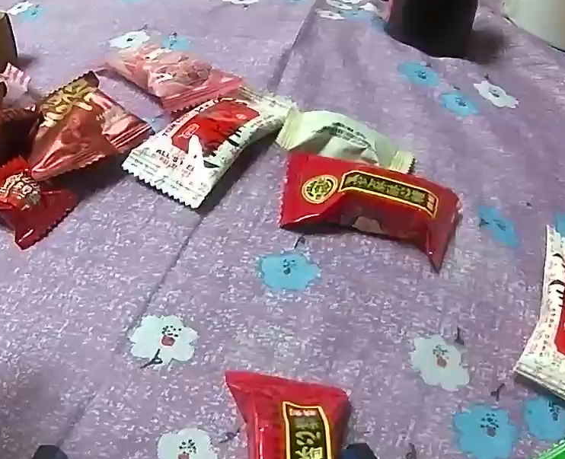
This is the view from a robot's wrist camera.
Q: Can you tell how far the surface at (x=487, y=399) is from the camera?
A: 0.131 metres
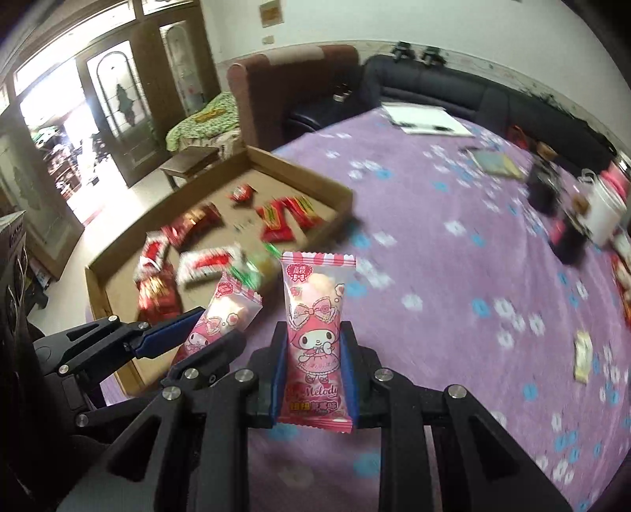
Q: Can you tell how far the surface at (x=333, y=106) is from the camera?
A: 1.215 metres
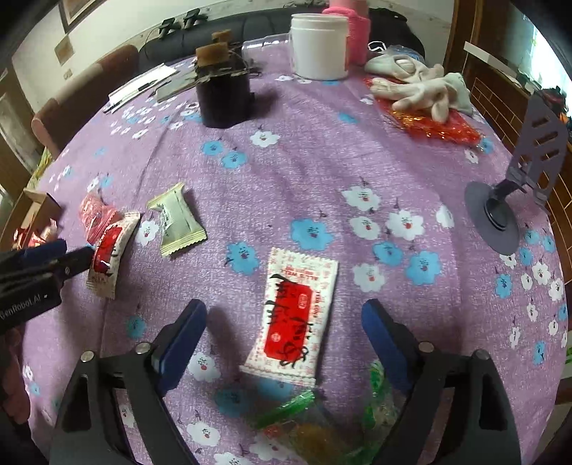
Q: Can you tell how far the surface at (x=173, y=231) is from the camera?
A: 0.139 metres
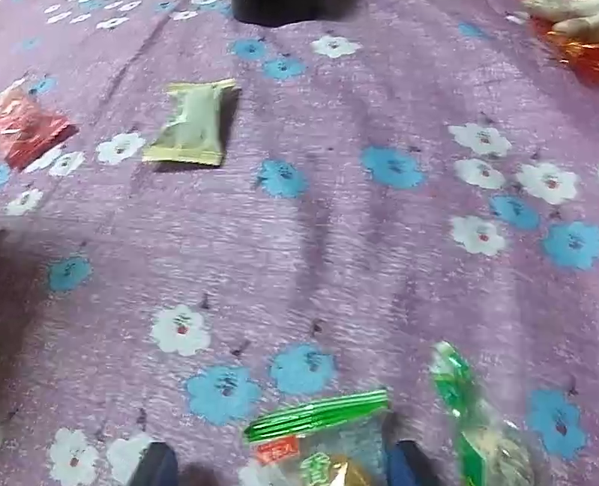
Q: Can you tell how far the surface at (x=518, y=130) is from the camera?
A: 0.196 metres
